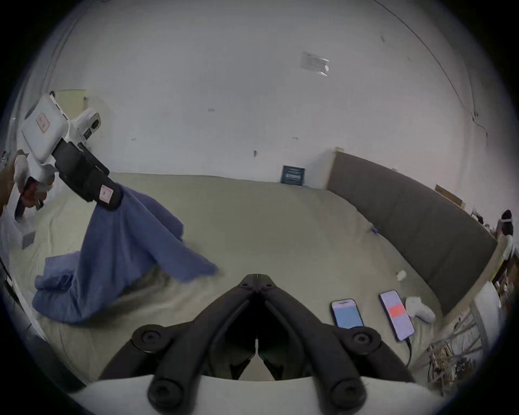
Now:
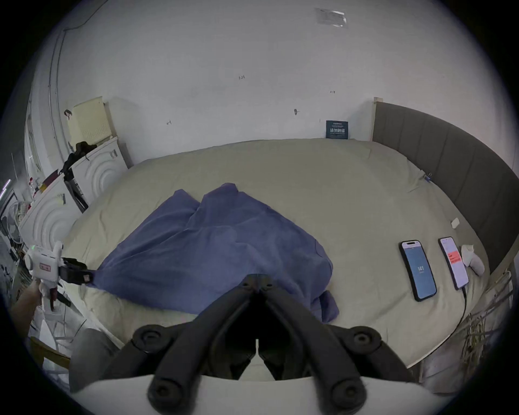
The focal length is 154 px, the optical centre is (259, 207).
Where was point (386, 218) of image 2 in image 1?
[320, 276]
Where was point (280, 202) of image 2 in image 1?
[212, 251]
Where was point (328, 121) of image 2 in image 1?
[285, 167]
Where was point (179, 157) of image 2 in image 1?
[135, 178]
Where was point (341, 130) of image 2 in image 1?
[297, 176]
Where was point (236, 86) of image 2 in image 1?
[204, 117]
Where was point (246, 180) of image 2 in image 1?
[186, 221]
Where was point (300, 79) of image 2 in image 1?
[267, 122]
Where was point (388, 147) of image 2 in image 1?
[340, 197]
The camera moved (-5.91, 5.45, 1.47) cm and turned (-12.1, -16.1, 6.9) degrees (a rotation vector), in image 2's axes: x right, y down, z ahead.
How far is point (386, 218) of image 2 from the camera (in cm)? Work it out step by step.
Match in image 1: (320, 276)
Lens distortion: too large to triangulate
Depth by eye ≈ 32.0 cm
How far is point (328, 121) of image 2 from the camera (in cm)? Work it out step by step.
Match in image 1: (285, 167)
Lens distortion: too large to triangulate
Depth by eye ≈ 92.6 cm
